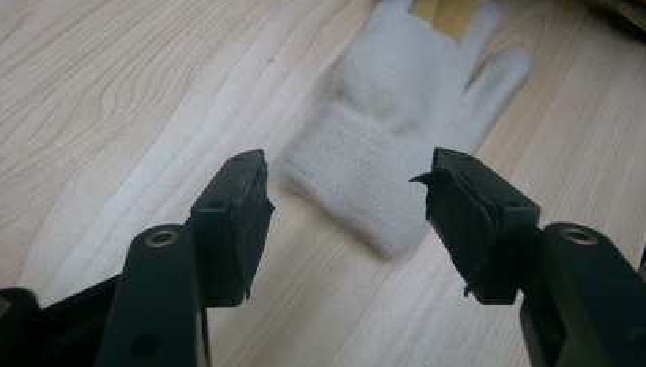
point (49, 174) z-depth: 0.163 m
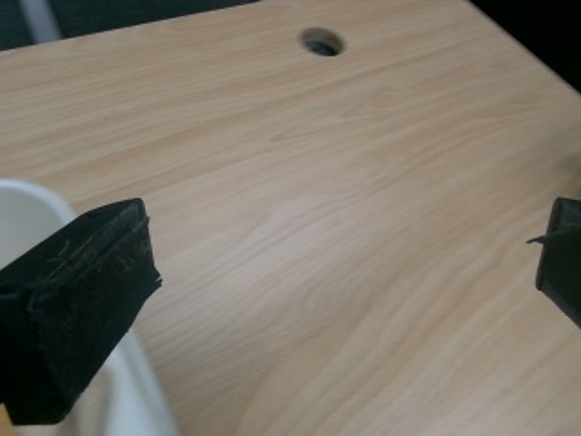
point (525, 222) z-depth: 0.335 m
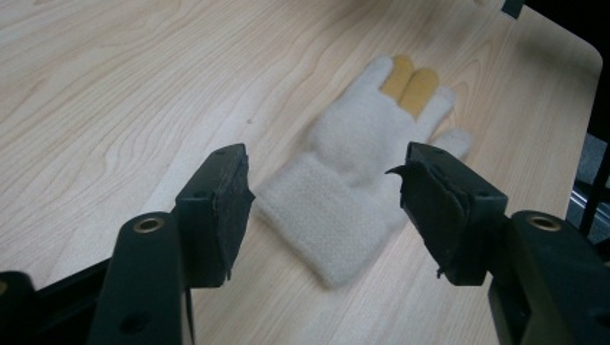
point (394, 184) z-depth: 0.215 m
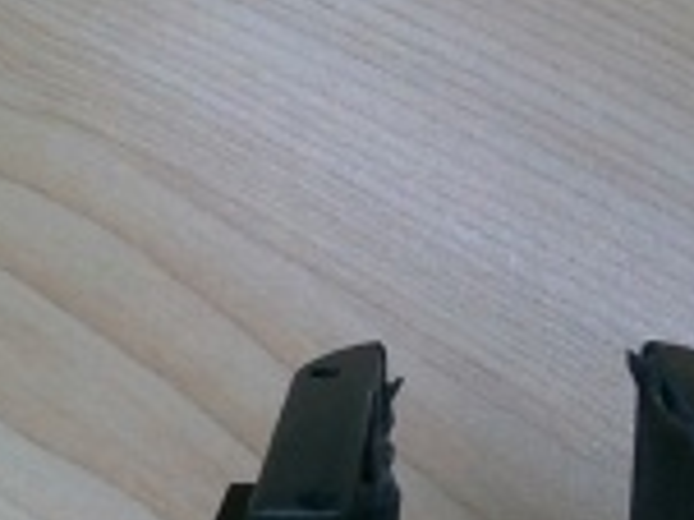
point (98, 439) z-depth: 0.146 m
